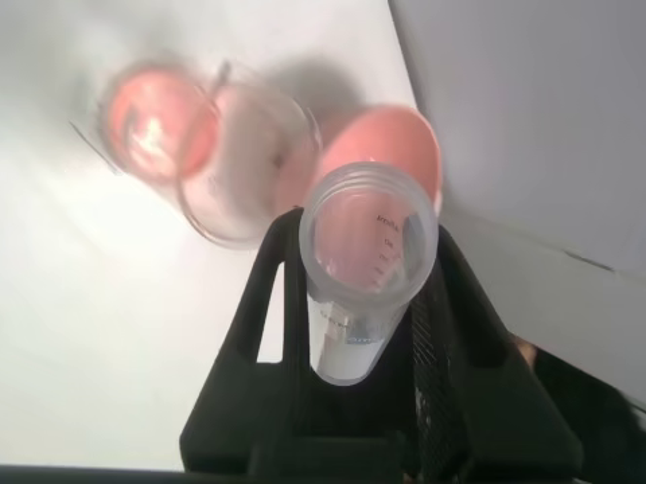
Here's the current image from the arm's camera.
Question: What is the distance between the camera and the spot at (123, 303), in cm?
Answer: about 29.9 centimetres

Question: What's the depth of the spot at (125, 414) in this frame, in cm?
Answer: about 33.6 centimetres

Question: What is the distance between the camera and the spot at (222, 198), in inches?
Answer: about 12.6 inches

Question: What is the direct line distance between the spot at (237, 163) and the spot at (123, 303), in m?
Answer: about 0.126 metres

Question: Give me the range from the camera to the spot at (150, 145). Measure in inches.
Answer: about 10.6 inches

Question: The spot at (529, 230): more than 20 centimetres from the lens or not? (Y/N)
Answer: Y

